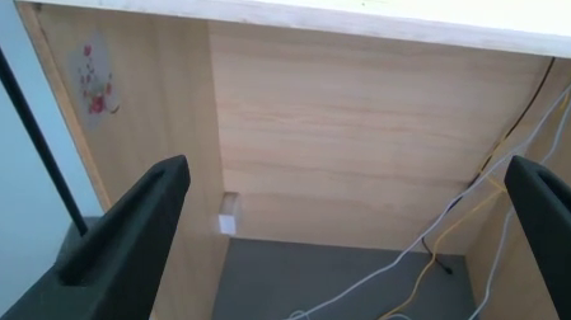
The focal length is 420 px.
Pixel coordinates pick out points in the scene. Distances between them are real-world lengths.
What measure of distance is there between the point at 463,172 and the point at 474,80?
264 mm

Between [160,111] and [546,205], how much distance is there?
0.58m

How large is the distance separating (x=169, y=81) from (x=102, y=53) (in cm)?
20.7

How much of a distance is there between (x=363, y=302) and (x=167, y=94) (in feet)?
2.62

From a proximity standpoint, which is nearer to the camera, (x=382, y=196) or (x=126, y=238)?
(x=126, y=238)

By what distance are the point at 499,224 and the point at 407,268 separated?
29.2 cm

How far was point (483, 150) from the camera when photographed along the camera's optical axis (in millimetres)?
990

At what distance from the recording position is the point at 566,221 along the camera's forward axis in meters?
0.10

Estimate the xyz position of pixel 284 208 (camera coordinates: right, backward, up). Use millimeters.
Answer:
(-3, -1187, -138)

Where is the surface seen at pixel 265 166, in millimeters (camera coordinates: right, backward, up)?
(-50, -1089, -20)

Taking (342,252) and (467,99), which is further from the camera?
(342,252)

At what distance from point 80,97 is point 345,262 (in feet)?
3.16

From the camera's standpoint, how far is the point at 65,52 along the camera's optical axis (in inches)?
15.16

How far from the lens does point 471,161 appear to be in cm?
101.5

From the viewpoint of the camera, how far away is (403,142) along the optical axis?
999mm

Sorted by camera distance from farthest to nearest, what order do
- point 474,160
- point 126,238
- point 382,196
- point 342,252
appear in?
point 342,252 > point 382,196 > point 474,160 > point 126,238

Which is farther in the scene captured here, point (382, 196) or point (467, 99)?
point (382, 196)

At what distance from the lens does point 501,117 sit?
0.92 meters

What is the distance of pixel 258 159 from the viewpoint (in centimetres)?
107.3

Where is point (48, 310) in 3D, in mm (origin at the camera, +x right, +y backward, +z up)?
(-42, -78, -27)

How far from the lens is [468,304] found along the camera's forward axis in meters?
1.15

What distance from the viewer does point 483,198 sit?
1.08 metres

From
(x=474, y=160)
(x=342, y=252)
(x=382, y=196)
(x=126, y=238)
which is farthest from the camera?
(x=342, y=252)
